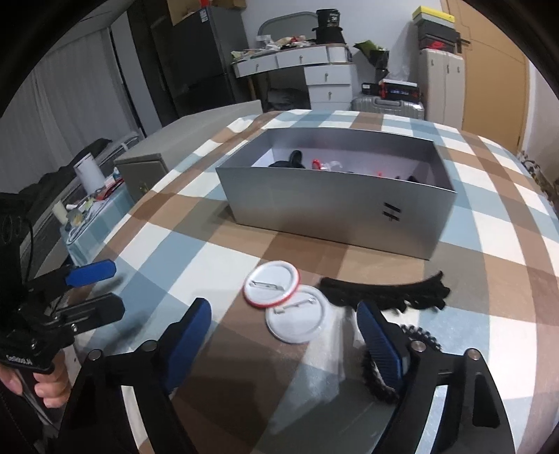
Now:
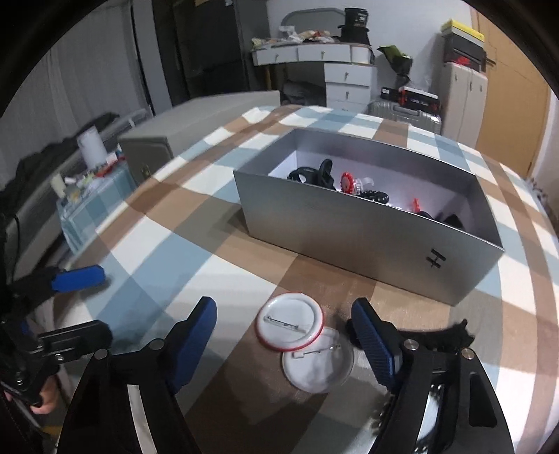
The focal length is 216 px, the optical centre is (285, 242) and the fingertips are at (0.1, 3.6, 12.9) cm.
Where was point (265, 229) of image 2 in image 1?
[249, 215]
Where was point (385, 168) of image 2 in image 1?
[352, 151]
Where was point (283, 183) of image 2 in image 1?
[258, 170]
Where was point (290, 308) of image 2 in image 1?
[270, 272]
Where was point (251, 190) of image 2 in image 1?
[233, 183]
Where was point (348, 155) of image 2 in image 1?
[318, 145]
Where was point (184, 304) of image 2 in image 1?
[183, 284]
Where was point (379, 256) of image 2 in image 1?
[347, 222]
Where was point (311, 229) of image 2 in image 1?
[287, 208]
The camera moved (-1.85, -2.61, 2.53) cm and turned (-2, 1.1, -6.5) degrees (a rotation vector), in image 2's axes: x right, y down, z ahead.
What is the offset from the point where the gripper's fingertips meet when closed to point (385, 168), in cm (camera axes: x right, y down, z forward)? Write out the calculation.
In image 1: (352, 151)
Lens distortion: too large to triangulate
Depth by eye ≈ 17.4 cm
Right of the camera ≈ 9.2 cm
Down from the camera ≈ -6.8 cm
From the fingertips = (right, down, depth) - fingertips = (9.2, -6.8, 17.4) - (0.1, 3.6, 12.9) = (9.1, -10.4, 4.5) cm
Between the fingers? no
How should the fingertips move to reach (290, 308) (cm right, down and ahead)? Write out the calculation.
In image 1: (270, 272)
Lens distortion: small
With the camera's turn undone = (270, 272) rotated by (2, -1.1, 6.5) degrees = (263, 262)
Parallax in y = 262 - 308 = -46 px
Pixels from centre = 262 - 242 = 20 px
Depth = (focal length * move down - pixels from centre * move ahead) / parallax = (216 * (-2.61) - 20 * 2.53) / (-46) = (-563.76 - 50.6) / (-46) = -614.36 / (-46) = 13.4 cm
Right of the camera ≈ 0.3 cm
Down from the camera ≈ 4.3 cm
From the fingertips = (right, down, depth) - fingertips = (0.3, 4.3, 13.4) - (0.1, 3.6, 12.9) = (0.2, 0.7, 0.5) cm
Between the fingers? yes
